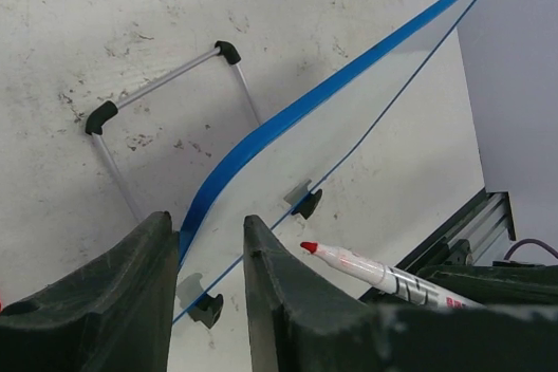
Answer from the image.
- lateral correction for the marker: right
